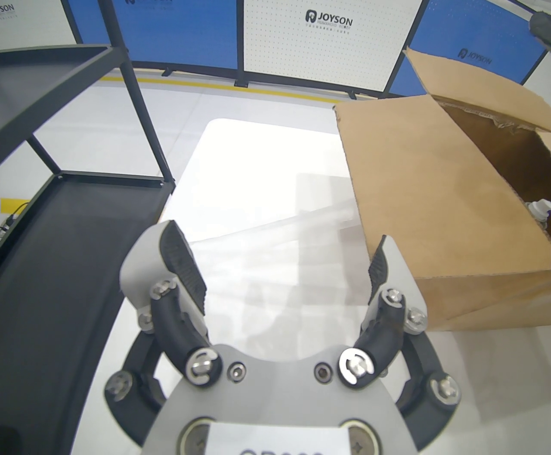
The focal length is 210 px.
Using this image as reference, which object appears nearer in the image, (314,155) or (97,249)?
(314,155)

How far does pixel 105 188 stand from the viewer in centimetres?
60.9

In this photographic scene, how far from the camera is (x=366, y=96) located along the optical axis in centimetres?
220.0

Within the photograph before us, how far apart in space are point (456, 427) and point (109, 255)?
0.692 m

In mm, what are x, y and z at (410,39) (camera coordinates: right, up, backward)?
(1192, 1741, -1744)

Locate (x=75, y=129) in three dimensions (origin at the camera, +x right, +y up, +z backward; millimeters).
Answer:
(-1451, 691, -1346)

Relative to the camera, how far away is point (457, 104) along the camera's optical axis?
9.77 inches

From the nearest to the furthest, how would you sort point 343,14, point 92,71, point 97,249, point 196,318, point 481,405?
point 196,318
point 481,405
point 92,71
point 97,249
point 343,14

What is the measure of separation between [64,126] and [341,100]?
2.387 metres

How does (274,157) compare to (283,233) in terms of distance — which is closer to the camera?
(283,233)

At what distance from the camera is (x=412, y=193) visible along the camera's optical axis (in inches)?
6.35

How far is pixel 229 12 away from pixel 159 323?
2425 millimetres

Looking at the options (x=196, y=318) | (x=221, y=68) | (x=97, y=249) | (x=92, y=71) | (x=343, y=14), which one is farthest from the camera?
(x=221, y=68)

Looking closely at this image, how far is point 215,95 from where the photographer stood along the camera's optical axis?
185.4cm

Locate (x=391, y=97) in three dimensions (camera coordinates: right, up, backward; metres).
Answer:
(1.201, 1.427, -2.169)

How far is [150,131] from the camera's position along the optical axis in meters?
0.503

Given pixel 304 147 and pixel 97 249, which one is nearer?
pixel 304 147

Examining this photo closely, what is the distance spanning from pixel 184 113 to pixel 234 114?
0.402 m

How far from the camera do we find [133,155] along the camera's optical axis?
4.190 ft

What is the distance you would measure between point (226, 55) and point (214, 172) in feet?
7.183

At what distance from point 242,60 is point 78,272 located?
222.6 cm

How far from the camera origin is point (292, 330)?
0.728 ft

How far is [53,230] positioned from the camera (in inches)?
19.95
